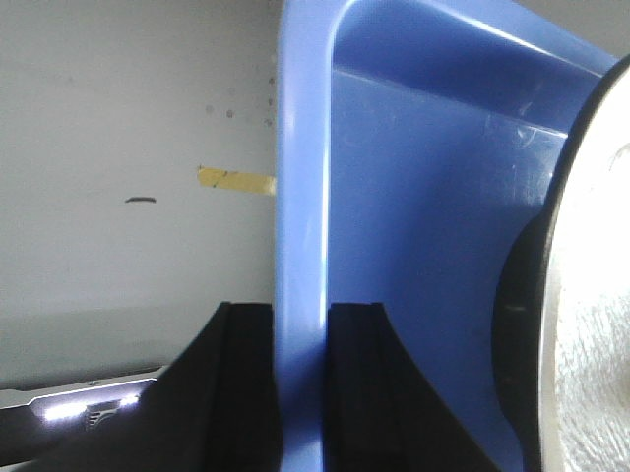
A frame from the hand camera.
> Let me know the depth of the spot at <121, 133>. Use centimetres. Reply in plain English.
The z-distance from the camera to the spot at <121, 133> is 106.7 cm.
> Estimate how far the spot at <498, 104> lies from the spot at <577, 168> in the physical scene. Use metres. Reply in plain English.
distance from the spot at <577, 168> to the spot at <498, 104> is roughly 0.065 m
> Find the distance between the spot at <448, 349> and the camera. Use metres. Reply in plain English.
The estimated depth of the spot at <448, 349> from the camera is 0.181 m.
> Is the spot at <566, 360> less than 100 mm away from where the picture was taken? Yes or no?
No.
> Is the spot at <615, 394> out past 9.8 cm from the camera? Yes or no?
Yes.
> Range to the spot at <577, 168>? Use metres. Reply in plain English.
Looking through the camera, the spot at <577, 168> is about 0.129 m away.
